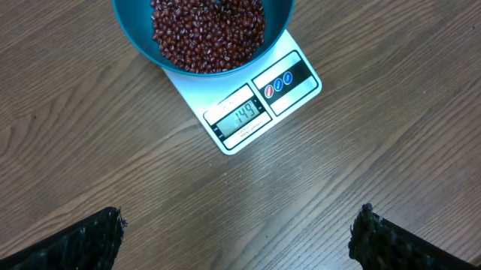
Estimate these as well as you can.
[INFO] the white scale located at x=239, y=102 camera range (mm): 301
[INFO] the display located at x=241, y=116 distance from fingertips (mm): 215
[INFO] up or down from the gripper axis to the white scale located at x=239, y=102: down
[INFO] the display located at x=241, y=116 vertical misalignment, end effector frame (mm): down 40
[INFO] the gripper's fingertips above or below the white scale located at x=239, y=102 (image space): below
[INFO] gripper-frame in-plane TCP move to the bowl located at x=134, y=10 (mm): left 109, up 78
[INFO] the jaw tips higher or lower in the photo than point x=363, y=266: higher
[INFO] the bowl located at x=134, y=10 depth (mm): 246
